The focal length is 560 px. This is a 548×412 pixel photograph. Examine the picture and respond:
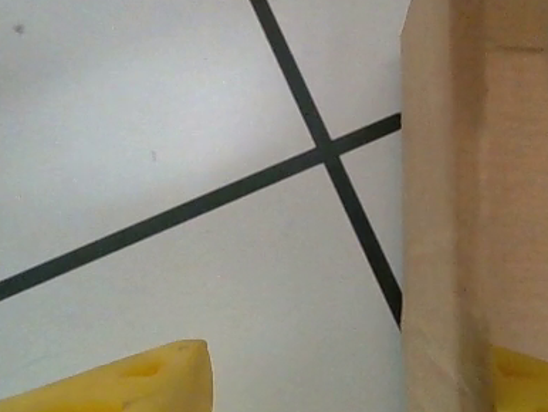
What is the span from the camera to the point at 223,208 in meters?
0.129

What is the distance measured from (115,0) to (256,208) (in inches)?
2.42

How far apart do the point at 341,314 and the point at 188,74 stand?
6.6 cm

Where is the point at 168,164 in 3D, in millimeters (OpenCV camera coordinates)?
(-24, -10, 130)

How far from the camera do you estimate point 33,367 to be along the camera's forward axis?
126 mm

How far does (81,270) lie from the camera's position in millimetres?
128

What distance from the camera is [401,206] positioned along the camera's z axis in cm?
12.7

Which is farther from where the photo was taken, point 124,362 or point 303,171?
point 303,171

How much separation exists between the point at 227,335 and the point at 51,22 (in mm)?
85

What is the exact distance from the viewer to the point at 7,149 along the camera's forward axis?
13.2 centimetres

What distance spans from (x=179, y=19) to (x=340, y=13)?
39 millimetres

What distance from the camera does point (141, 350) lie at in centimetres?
12.5

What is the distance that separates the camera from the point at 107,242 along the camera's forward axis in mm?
129

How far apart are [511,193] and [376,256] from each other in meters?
0.034

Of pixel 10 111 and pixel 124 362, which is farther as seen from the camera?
pixel 10 111

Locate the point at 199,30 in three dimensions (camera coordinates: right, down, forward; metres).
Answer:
(-0.018, -0.042, 0.134)

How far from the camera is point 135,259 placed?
0.128 m

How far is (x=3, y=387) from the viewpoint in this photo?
126 mm

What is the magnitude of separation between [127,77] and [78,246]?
0.132 feet

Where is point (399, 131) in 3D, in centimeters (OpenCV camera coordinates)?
(3.0, -1.8, 12.9)
